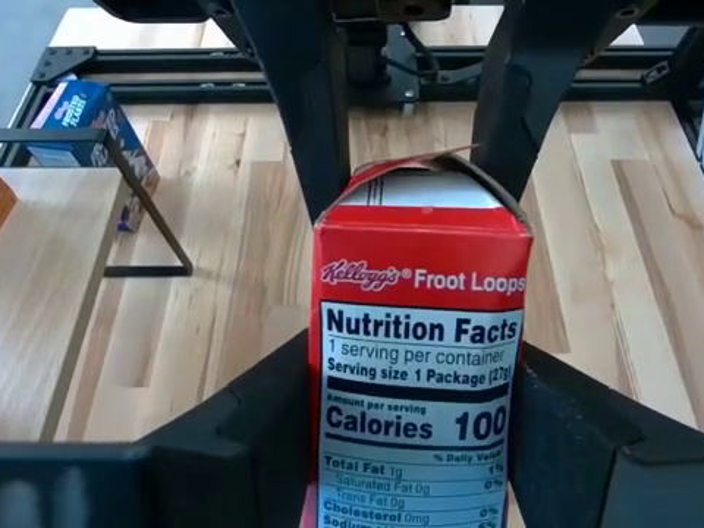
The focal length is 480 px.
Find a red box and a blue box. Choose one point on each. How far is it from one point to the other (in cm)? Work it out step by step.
Red box: pixel (423, 236), depth ≈ 7.8 cm
Blue box: pixel (79, 107), depth ≈ 38.0 cm
Gap in the image plane ≈ 27.0 cm
Depth gap = 38.0 - 7.8 = 30.2 cm
Distance = √(gap in the image plane² + depth gap²) = √(27.0² + 30.2²) = 40.5 cm
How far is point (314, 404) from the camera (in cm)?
8.5
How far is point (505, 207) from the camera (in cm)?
8.5
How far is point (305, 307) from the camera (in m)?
0.430
